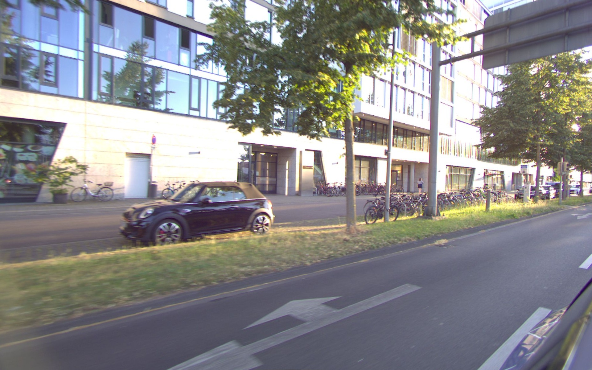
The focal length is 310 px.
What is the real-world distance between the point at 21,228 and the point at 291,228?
760 cm

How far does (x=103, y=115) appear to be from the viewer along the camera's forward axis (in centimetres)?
1570

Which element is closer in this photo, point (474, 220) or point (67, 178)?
point (474, 220)

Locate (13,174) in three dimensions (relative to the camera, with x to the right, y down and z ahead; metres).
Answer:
(-12.51, -0.32, 13.72)

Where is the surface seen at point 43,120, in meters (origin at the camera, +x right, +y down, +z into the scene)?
(-11.56, -2.73, 14.24)

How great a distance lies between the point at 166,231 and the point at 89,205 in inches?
367

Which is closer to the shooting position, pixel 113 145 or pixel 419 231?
pixel 419 231

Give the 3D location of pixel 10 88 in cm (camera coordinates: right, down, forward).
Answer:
(-1252, -397, 1361)

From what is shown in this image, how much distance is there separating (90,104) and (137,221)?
11932 mm

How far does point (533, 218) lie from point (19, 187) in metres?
23.0

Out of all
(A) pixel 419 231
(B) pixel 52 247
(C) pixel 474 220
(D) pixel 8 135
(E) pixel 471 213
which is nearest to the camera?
(B) pixel 52 247

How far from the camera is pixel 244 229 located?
797 cm

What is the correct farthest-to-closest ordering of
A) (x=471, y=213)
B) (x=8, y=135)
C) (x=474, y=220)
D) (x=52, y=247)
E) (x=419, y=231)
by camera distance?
(x=8, y=135) > (x=471, y=213) > (x=474, y=220) > (x=419, y=231) > (x=52, y=247)

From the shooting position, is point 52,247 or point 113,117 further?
point 113,117

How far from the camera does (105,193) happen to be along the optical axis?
15.4 meters

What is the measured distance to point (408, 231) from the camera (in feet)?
27.2

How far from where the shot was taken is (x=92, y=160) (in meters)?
15.4

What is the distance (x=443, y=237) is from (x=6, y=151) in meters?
17.9

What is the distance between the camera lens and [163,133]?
17.6 meters

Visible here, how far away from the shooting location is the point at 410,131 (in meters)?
37.8

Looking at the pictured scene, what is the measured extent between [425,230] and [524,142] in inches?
721

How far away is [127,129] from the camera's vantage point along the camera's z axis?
16.4 meters

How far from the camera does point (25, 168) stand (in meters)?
13.2
